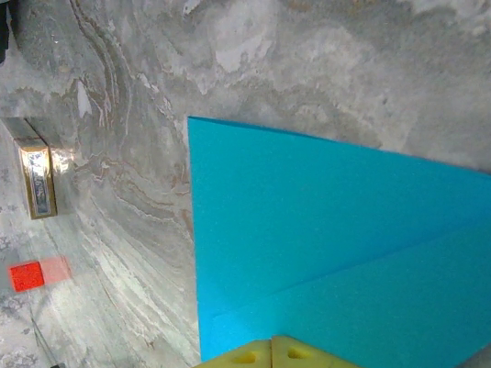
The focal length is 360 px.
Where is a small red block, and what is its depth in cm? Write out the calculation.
Position in the image: (25, 275)
Edge pixels: (23, 264), (29, 288)
Span in pixels = √((29 − 23)² + (288 − 264)²) = 25 px
Real span ≈ 2.9 cm
Depth = focal length × real span / span in pixels = 360 × 2.9 / 25 = 41.8 cm
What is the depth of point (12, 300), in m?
0.63
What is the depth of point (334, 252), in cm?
7.4
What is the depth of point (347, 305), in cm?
7.3
